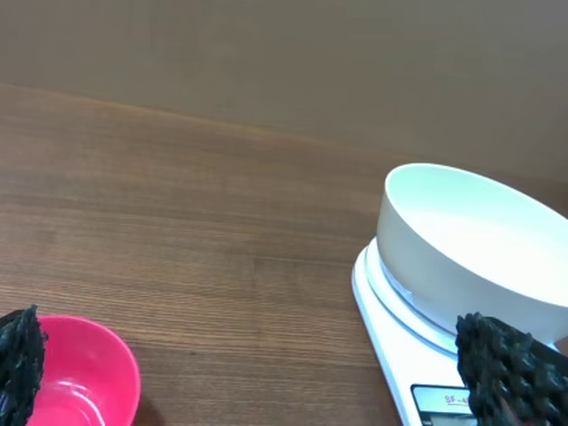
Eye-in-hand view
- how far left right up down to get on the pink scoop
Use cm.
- 9.2cm to the left, then 13.6cm down
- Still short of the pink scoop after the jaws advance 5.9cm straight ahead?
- yes
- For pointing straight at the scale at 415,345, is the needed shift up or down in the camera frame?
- down
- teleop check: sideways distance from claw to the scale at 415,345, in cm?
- 10.6cm to the right
